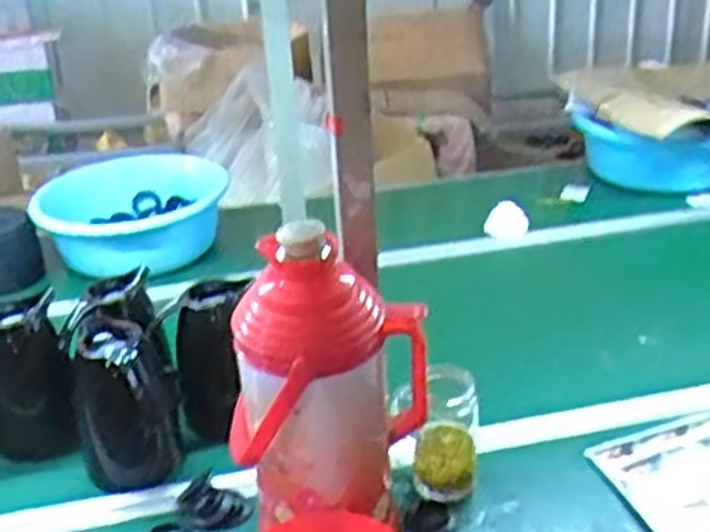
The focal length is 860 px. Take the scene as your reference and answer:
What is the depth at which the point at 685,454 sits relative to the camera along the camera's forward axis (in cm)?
111.5

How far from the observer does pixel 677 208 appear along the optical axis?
189.6 cm

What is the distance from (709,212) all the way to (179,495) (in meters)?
1.372

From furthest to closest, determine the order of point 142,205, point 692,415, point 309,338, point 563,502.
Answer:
1. point 142,205
2. point 692,415
3. point 563,502
4. point 309,338

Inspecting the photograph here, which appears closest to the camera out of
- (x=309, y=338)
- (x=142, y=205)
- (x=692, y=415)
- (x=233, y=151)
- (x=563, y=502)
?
(x=309, y=338)

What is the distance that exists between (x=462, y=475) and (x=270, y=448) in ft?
0.961

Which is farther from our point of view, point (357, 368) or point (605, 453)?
point (605, 453)

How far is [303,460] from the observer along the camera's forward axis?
0.894 metres

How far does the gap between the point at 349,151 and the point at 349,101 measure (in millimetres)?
50

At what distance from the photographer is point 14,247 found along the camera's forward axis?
1636mm

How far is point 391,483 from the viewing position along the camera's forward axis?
1097mm

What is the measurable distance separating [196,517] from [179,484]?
73 millimetres

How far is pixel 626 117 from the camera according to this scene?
1987 mm

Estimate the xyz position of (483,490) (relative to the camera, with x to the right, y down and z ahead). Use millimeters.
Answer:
(159, 278, 1063)

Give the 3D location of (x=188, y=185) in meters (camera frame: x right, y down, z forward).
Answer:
(-0.369, -0.179, 1.898)

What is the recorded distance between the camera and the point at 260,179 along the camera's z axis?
95.39 inches

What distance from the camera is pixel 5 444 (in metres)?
1.203

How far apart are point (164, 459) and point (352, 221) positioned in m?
0.449

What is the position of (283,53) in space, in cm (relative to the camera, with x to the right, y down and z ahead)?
(-12.5, -37.2, 149.5)

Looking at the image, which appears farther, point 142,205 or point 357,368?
point 142,205

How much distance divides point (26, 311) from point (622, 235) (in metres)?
1.185

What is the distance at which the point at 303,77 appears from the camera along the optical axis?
1.587 m
